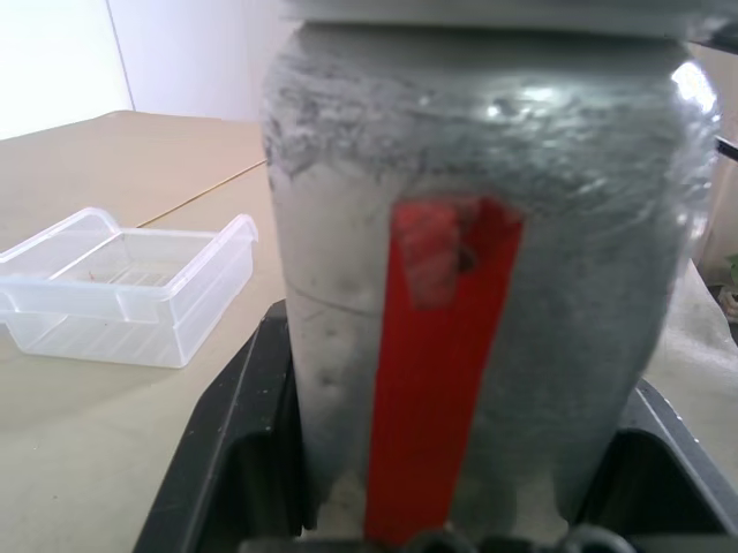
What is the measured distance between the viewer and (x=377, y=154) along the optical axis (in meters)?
0.051

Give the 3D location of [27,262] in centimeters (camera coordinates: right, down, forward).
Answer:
(-17.0, -0.7, 21.9)

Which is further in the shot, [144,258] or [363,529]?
[144,258]

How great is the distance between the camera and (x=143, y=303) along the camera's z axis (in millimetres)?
187

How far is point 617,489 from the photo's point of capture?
0.063 metres

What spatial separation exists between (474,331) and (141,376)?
0.196 meters

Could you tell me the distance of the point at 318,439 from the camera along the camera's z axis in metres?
0.060

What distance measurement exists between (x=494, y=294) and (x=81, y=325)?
0.689 feet

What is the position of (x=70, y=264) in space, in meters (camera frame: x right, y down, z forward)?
(-0.165, -0.006, 0.245)

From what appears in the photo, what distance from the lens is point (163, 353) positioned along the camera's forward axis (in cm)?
20.3

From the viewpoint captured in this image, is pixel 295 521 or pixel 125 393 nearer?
pixel 295 521

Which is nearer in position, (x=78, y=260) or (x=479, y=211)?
(x=479, y=211)

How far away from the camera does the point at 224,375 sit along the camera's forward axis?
0.066 metres

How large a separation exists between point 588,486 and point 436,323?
0.034 meters

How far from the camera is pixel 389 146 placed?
50 millimetres

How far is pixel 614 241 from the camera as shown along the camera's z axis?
0.171 ft

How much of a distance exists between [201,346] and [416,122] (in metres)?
0.200

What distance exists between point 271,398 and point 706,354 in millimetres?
228

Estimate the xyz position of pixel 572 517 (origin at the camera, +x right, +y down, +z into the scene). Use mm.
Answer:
(29, 36, 66)

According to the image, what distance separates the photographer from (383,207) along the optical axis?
5.3 cm
